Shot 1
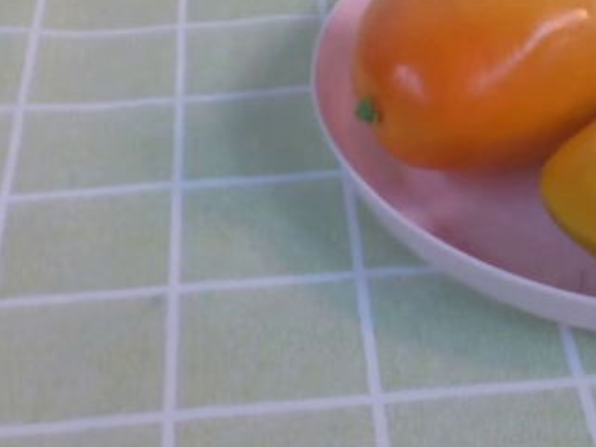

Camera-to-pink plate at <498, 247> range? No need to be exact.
29cm.
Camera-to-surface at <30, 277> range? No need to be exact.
29cm.
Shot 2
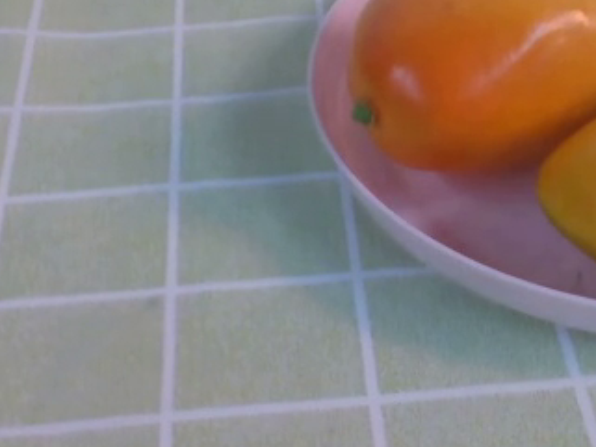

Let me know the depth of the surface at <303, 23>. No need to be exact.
37cm.
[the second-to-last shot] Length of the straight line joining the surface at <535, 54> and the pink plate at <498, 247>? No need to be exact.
5cm.
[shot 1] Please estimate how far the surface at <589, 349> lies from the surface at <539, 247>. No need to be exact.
3cm.
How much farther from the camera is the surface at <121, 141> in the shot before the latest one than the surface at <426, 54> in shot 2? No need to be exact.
6cm.
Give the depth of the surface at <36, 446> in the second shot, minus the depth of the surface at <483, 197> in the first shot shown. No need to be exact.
-4cm.
